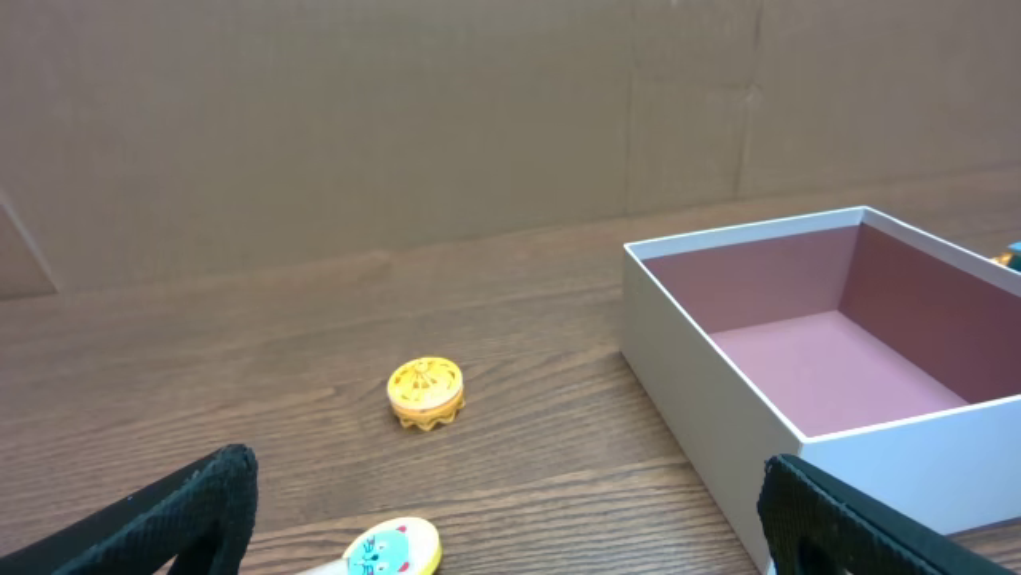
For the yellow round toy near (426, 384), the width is 1.9 inches.
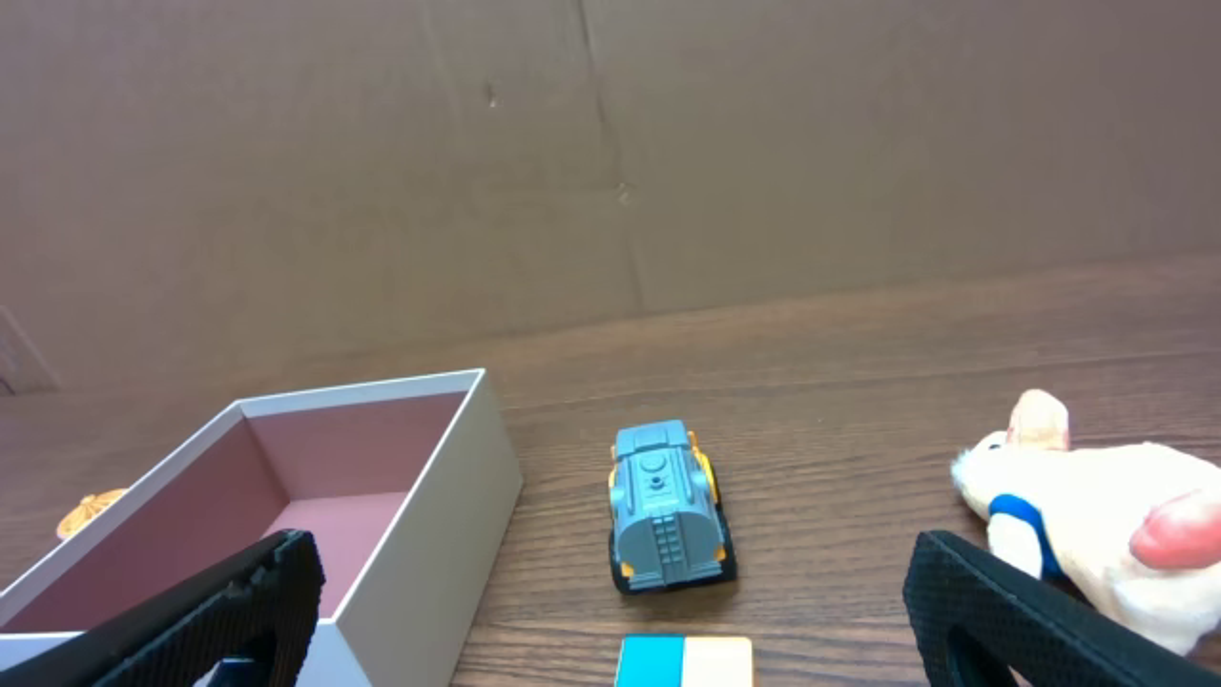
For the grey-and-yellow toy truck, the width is 2.1 inches.
